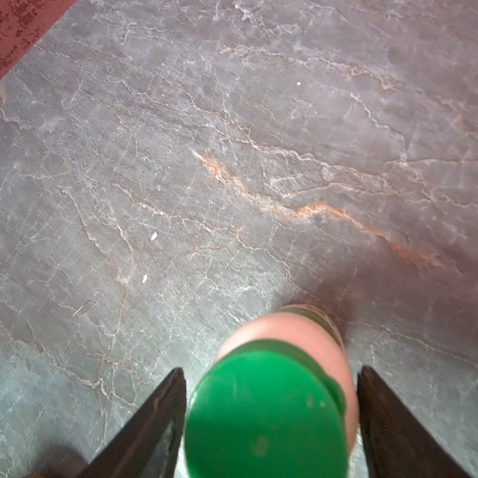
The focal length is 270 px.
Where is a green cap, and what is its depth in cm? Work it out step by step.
Pixel: (267, 407)
Edges: (189, 409), (344, 409)
Apparent size = 344 - 189 = 155 px
True size ≈ 3.7 cm
Distance = focal length * true size / apparent size = 270 * 3.7 / 155 = 6.4 cm
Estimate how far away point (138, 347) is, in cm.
18.6
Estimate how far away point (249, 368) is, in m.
0.065
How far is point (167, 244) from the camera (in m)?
0.196
